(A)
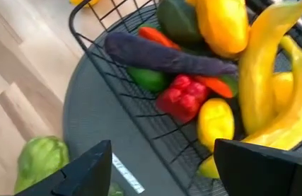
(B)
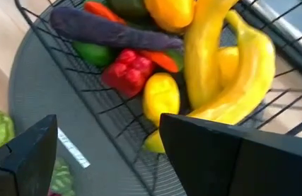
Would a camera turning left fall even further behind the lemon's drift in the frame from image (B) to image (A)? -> Yes.
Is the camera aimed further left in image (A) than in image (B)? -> Yes.
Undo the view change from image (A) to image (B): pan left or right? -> Left.
